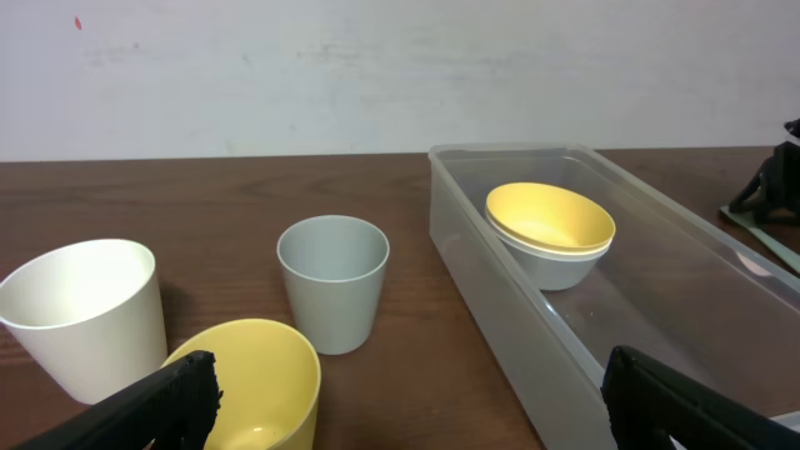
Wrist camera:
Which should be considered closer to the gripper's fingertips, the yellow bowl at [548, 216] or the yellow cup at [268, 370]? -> the yellow cup
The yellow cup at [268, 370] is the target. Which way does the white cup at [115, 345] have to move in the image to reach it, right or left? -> right
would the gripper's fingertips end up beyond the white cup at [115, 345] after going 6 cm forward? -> no
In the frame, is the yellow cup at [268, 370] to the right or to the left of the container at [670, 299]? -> left
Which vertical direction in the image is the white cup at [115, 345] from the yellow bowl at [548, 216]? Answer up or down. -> down
